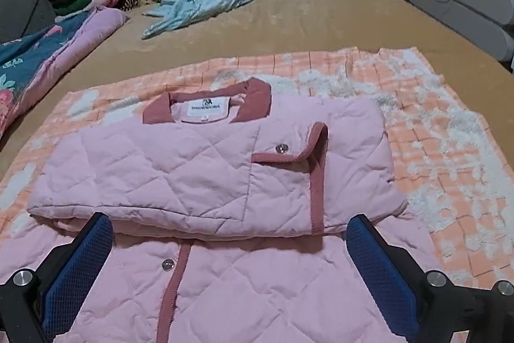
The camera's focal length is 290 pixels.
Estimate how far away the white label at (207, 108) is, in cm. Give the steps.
Real size ≈ 7.8 cm
Opposite edges: (186, 110), (228, 107)
Apparent size = √((228 - 186)² + (110 - 107)²) = 42 px
Distance from the camera = focal length · real size / apparent size = 290 · 7.8 / 42 = 53.9 cm
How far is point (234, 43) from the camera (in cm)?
81.6
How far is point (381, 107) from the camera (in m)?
0.442
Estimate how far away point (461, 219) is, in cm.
25.1
